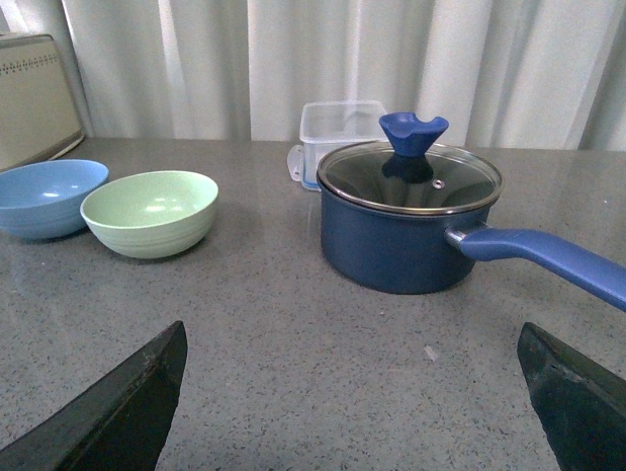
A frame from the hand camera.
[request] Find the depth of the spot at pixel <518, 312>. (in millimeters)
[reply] 348 millimeters.
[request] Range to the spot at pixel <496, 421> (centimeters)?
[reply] About 25.6 centimeters.
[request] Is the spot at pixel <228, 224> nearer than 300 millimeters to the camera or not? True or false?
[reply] false
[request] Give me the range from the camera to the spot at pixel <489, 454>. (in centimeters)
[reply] Approximately 23.7 centimeters.
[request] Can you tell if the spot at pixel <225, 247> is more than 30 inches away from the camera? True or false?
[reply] false
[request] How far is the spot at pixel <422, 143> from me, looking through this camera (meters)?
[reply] I'd estimate 0.358 meters.
